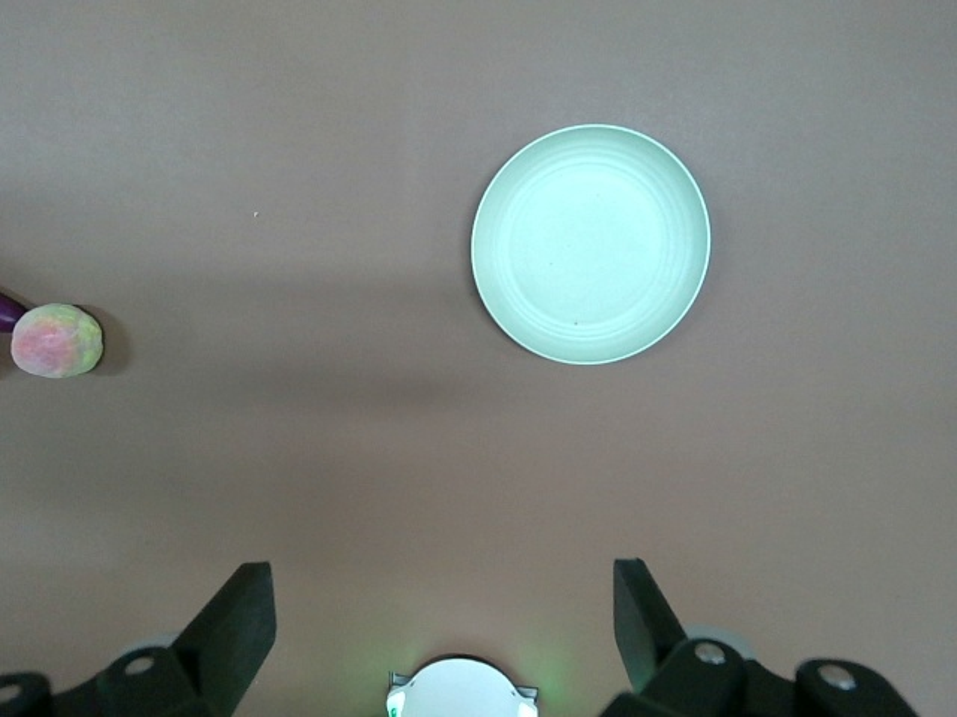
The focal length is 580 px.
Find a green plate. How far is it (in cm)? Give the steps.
Position in the image: (589, 244)
Edges: (471, 244), (711, 244)
Apparent size = 711 - 471 = 240 px
True size ≈ 23.0 cm
Distance = focal length × true size / apparent size = 580 × 23.0 / 240 = 55.6 cm
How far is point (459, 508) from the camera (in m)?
0.66
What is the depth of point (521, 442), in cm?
63.2
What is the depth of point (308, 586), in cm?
69.9
